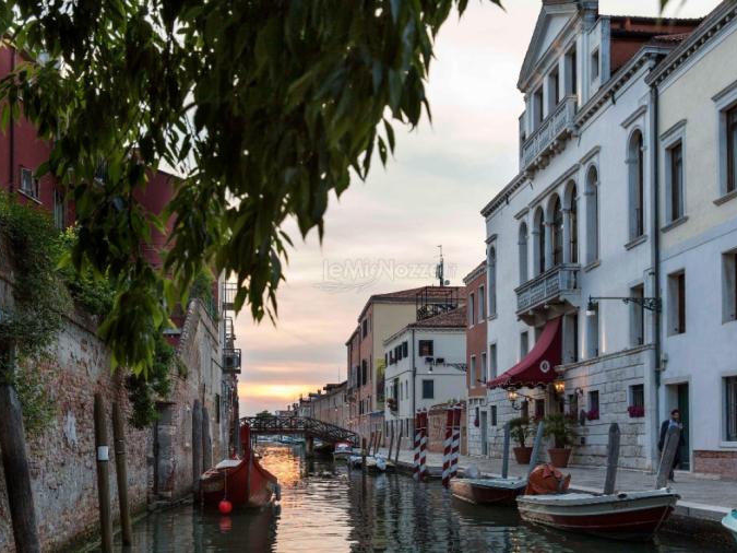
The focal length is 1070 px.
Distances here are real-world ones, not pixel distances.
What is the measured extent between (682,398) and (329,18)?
18.7 m

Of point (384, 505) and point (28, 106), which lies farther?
point (384, 505)

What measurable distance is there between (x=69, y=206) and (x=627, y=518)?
15759 mm

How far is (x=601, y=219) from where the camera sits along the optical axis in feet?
81.0

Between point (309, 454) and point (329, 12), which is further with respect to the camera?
point (309, 454)

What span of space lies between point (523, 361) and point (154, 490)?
12388 millimetres

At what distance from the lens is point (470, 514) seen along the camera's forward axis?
18.5 m

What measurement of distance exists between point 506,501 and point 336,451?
33.3 meters

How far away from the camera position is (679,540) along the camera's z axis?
1313cm

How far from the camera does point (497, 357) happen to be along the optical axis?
3447 centimetres

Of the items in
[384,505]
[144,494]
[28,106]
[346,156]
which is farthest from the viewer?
[384,505]

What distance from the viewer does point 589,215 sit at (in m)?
25.5

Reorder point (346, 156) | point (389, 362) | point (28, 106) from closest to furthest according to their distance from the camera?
point (346, 156)
point (28, 106)
point (389, 362)

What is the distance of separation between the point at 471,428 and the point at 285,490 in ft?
36.7

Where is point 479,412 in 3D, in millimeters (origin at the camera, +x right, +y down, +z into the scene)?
(3763, 4593, 36259)

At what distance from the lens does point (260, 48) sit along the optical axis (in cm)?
310

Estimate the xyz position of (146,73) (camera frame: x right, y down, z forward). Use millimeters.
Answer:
(-975, -891, 4746)

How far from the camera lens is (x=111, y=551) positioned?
1128 cm

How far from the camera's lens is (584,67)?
2575 centimetres

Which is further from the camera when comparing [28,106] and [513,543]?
[513,543]

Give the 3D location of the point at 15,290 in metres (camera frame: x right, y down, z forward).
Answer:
(-3.27, 0.13, 10.03)

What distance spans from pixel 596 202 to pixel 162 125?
2169 centimetres

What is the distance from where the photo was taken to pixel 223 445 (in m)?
41.6
